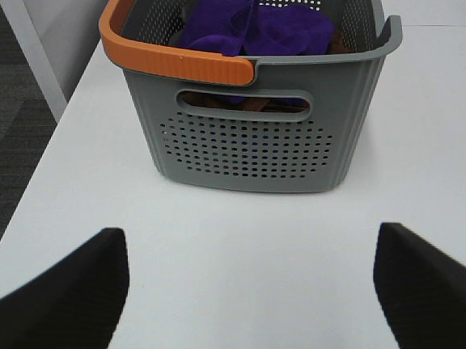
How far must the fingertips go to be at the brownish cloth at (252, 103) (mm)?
271 mm
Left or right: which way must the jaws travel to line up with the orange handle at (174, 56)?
left
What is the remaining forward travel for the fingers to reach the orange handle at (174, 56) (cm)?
22.6 cm
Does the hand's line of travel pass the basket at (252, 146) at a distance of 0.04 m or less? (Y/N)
N
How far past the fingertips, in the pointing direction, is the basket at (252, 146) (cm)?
27.4 cm
